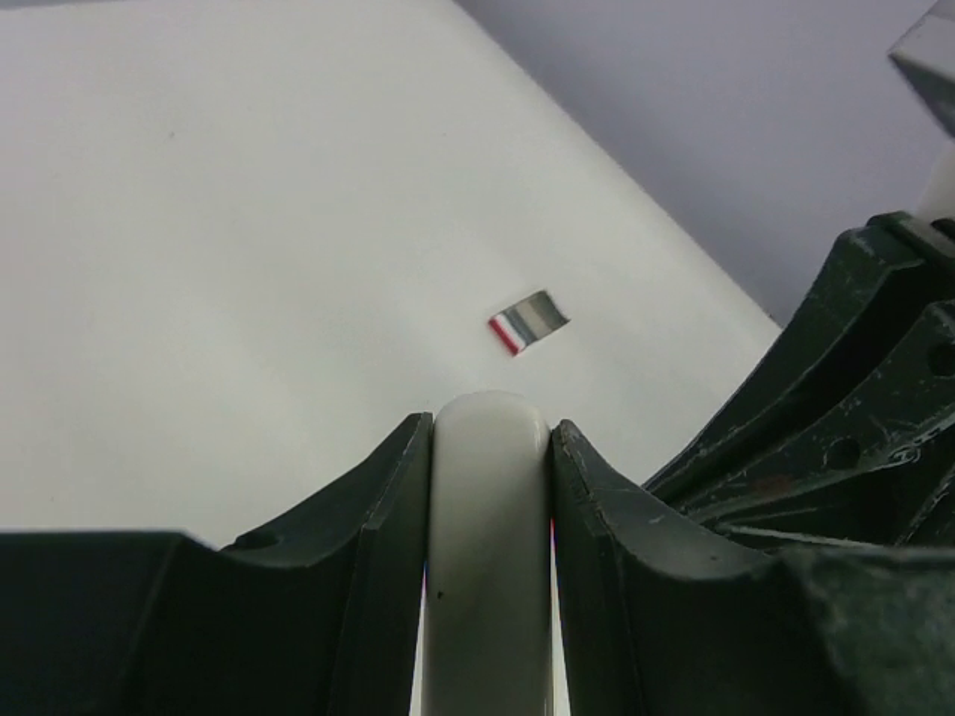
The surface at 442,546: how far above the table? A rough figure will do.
Its height is 254mm.
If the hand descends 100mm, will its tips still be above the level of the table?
Yes.
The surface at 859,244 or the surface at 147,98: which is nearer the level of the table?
It's the surface at 147,98.
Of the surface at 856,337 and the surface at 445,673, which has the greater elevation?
It's the surface at 856,337.
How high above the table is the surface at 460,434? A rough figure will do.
Its height is 260mm.
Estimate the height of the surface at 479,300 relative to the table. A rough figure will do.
It's 0mm up.
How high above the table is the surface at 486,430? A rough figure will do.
It's 262mm up.
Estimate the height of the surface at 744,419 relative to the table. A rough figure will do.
It's 260mm up.
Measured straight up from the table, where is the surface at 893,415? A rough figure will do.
It's 297mm up.
